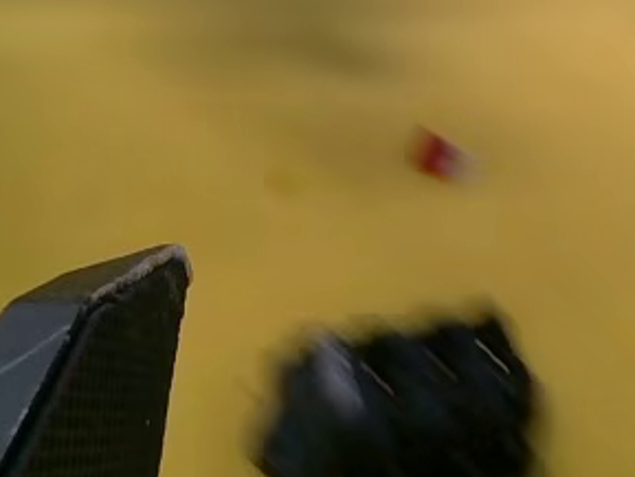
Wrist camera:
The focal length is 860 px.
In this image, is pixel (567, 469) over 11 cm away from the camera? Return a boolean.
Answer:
True
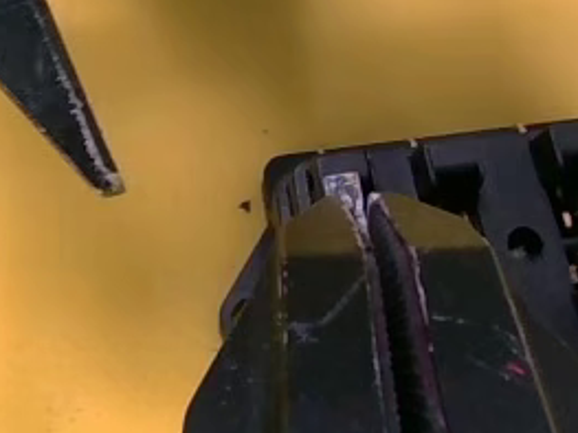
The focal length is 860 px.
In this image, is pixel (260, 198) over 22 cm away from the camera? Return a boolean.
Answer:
False
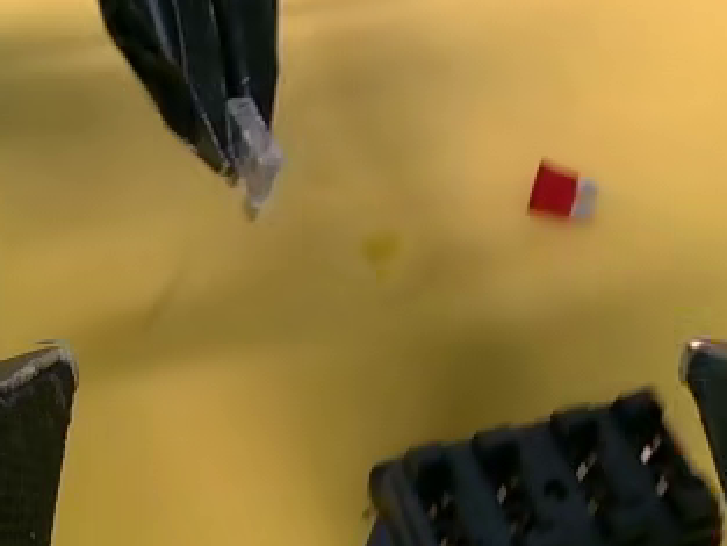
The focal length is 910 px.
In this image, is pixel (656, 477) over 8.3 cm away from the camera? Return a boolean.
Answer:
True
